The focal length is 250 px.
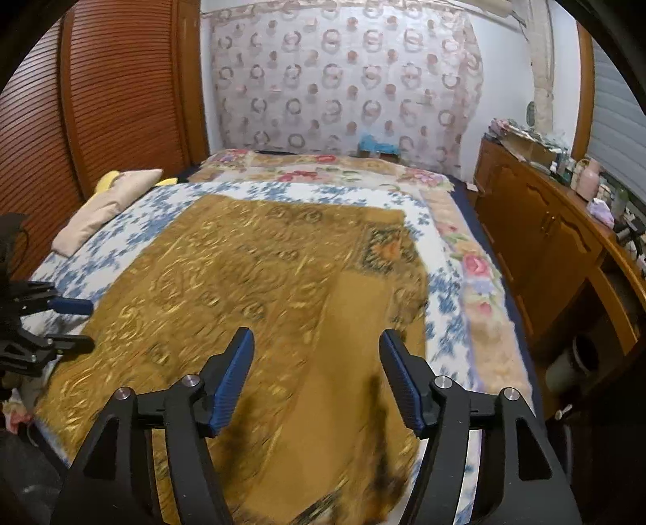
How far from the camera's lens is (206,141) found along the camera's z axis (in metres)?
2.010

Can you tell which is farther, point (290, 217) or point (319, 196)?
point (319, 196)

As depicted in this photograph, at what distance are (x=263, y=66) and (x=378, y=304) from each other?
7.344 feet

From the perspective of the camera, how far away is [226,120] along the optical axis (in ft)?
6.308

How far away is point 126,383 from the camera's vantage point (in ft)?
0.391

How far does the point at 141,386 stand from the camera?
120mm

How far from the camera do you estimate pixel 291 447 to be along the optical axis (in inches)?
4.27

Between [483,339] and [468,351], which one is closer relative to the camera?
[468,351]

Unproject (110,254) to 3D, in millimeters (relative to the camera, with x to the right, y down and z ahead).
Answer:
(-301, -20, 271)

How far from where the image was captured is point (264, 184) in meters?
0.403

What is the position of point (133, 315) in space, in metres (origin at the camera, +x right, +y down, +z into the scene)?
(-0.157, 0.041, 0.170)

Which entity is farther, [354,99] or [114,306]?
[354,99]

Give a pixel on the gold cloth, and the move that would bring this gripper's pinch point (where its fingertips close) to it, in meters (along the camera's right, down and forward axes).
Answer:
(250,283), offset (-0.059, -0.023, 0.087)

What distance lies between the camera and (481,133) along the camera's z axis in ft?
4.944

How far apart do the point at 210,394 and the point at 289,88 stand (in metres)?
2.202

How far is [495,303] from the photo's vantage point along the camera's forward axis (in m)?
0.545

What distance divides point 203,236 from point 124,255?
136mm

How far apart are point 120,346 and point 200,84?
7.942ft
